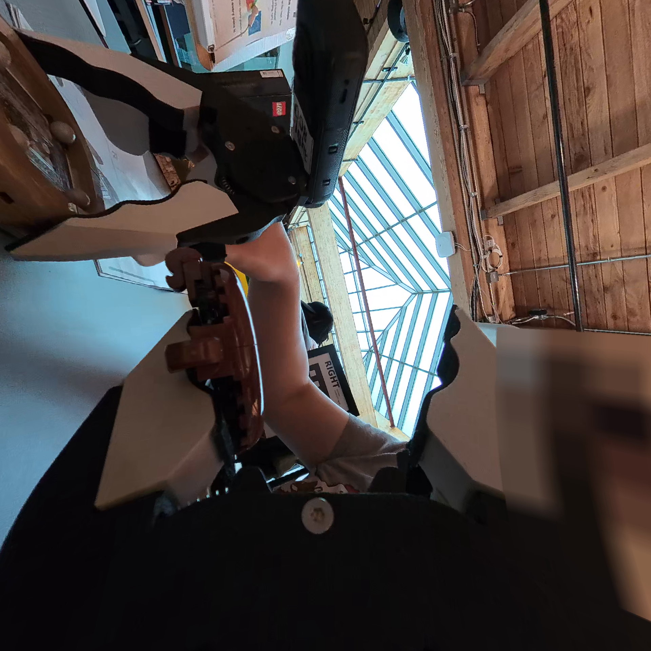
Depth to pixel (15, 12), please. 177 mm
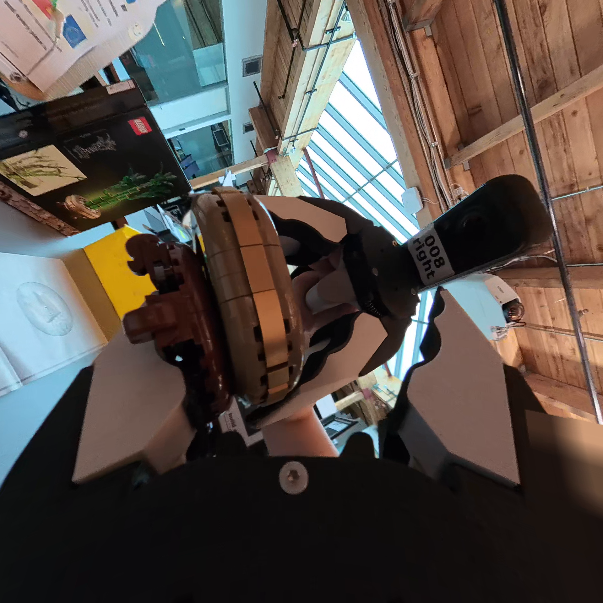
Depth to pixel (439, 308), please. 106 mm
